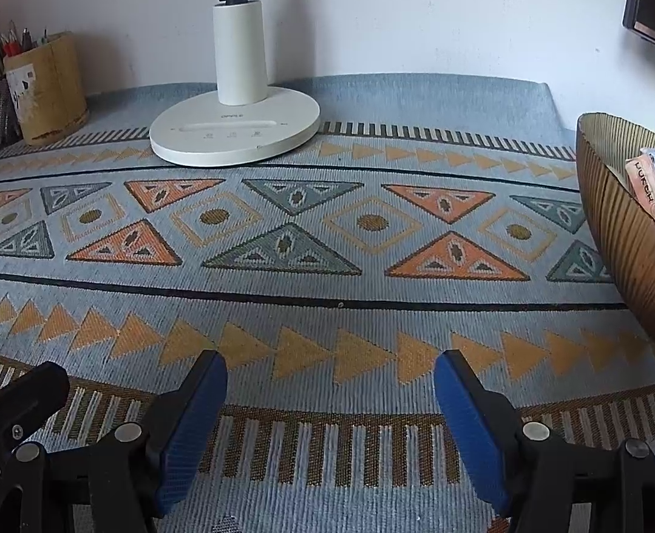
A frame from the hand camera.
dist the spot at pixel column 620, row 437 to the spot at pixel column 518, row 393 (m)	0.06
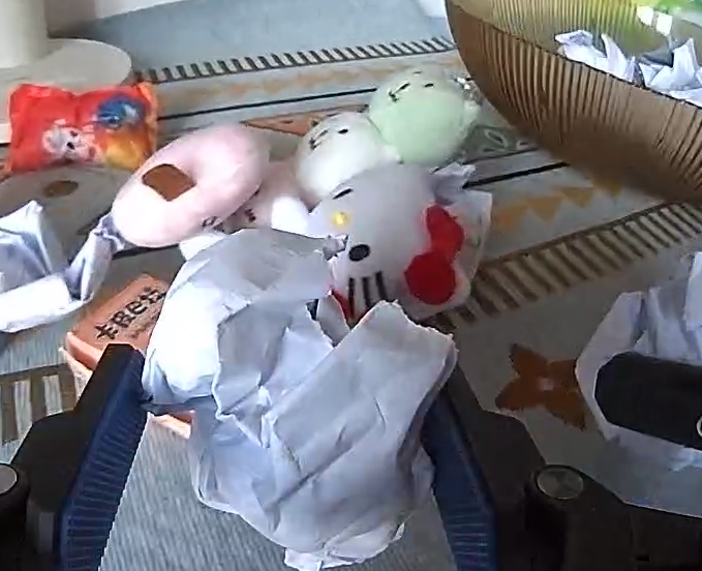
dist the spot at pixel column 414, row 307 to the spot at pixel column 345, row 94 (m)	0.25
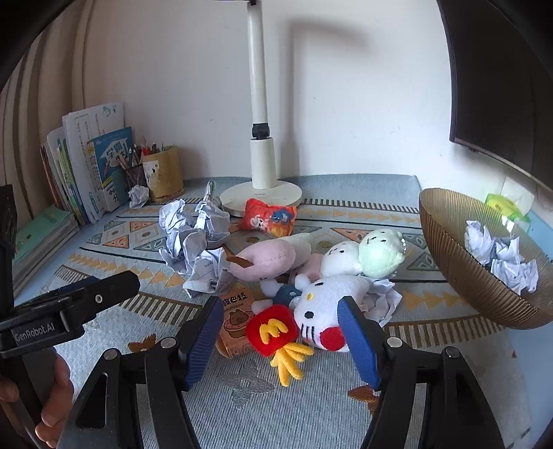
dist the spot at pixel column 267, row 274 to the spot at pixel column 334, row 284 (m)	0.05
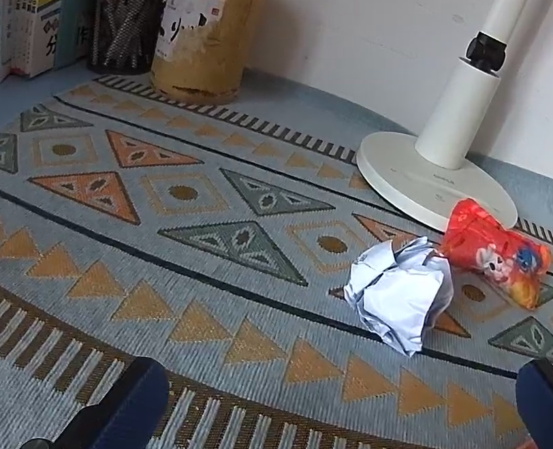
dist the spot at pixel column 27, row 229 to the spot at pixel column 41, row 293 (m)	0.05
